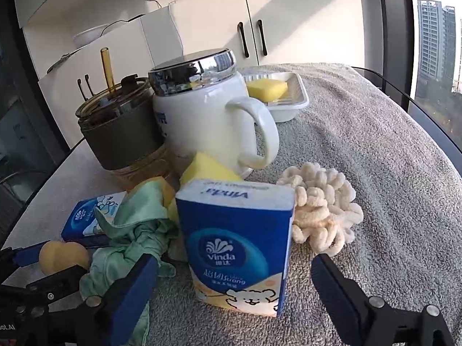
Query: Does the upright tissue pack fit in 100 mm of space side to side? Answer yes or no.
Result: yes
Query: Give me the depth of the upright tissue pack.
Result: 95 mm
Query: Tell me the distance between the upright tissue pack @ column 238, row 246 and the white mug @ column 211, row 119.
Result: 107 mm
